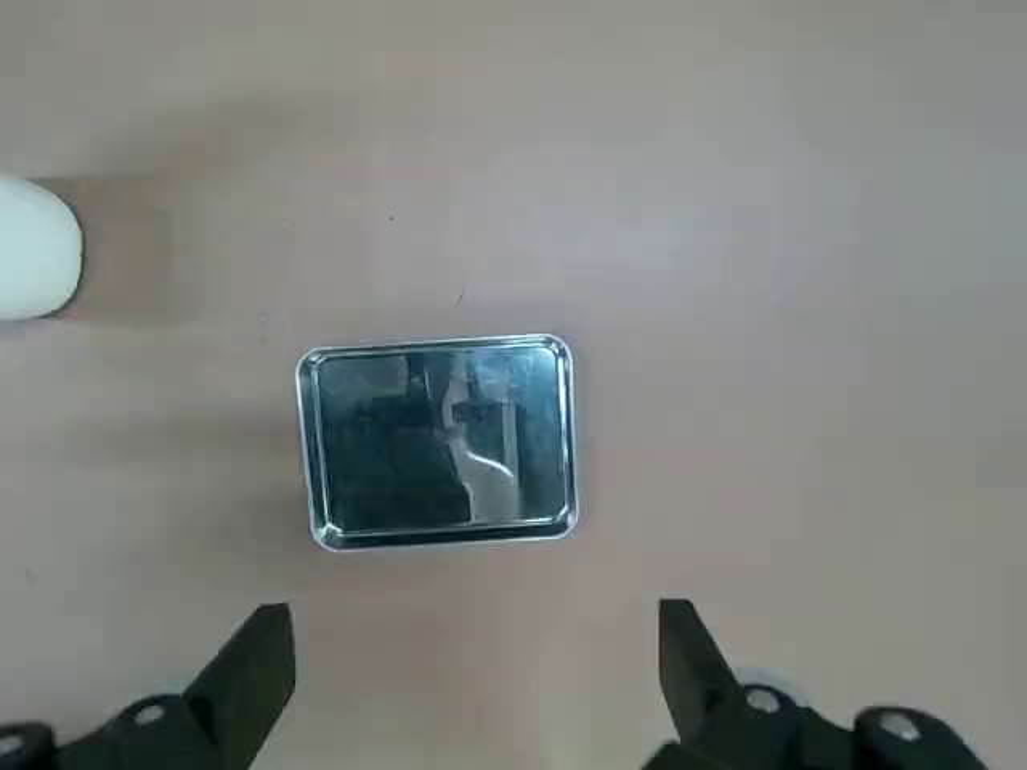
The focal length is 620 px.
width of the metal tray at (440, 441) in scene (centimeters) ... 26.6
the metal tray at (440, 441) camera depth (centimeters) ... 61.7
